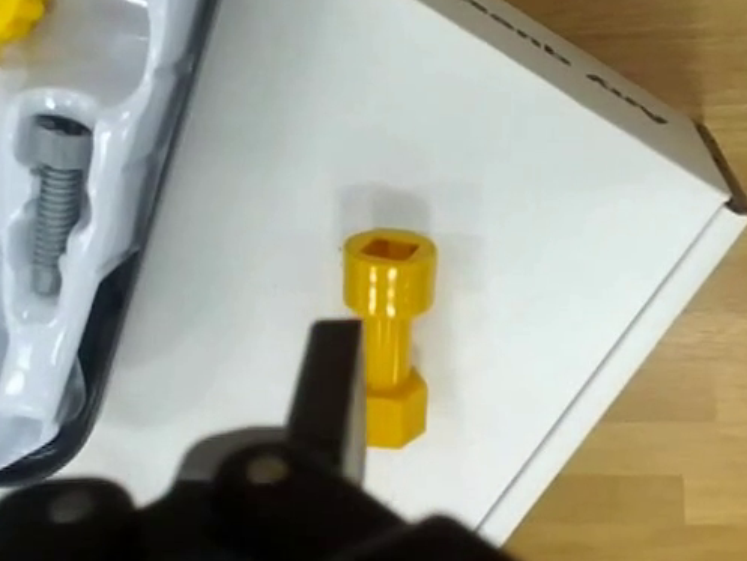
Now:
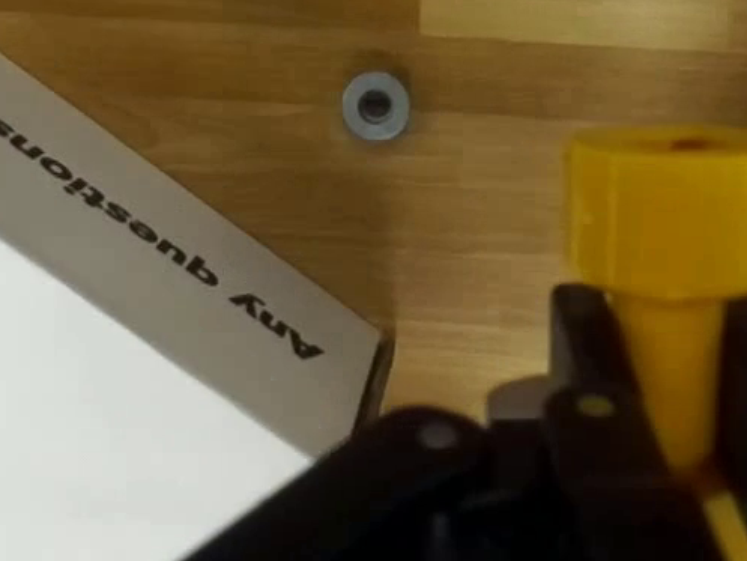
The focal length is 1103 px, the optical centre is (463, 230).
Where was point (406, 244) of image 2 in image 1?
[713, 31]
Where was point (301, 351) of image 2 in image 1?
[653, 118]
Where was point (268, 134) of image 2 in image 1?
out of view
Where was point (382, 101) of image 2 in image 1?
out of view
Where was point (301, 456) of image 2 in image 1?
[700, 186]
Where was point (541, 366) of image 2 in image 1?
out of view
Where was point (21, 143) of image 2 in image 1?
out of view
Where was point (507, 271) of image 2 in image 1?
out of view
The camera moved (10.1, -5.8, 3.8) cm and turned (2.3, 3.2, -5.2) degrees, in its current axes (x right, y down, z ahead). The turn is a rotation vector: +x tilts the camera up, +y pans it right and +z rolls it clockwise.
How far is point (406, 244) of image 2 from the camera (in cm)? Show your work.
Match in image 1: (713, 31)
Lens distortion: small
Corrected for the turn = (713, 31) rotated by (-2.3, -3.2, 5.2) degrees = (662, 99)
Shift in x = 662 - 406 = 256 px
Pixels from centre = 662 - 463 = 199 px
Depth = (focal length · move right - pixels from centre · move ahead) / shift = (1103 · 10.1 - 199 · 3.8) / 256 = (11140.3 - 756.2) / 256 = 10384.1 / 256 = 40.6 cm
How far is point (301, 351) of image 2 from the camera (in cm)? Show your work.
Match in image 1: (653, 118)
Lens distortion: small
Corrected for the turn = (653, 118) rotated by (-2.3, -3.2, 5.2) degrees = (597, 178)
Shift in x = 597 - 301 = 296 px
Pixels from centre = 597 - 463 = 134 px
Depth = (focal length · move right - pixels from centre · move ahead) / shift = (1103 · 10.1 - 134 · 3.8) / 296 = (11140.3 - 509.2) / 296 = 10631.1 / 296 = 35.9 cm
